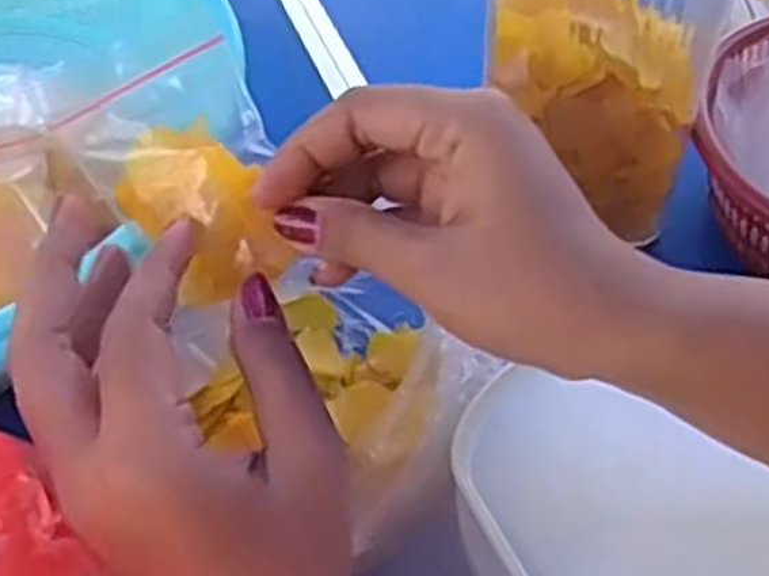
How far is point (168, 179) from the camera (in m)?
0.320
